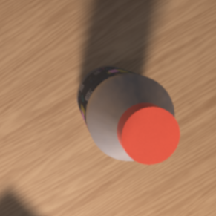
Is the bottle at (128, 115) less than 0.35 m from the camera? Yes.
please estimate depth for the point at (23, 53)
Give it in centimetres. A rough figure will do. 28
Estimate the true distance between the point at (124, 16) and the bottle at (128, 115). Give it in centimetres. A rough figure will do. 15
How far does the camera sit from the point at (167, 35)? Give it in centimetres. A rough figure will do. 30
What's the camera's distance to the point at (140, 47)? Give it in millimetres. 299
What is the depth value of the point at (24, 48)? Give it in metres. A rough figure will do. 0.28
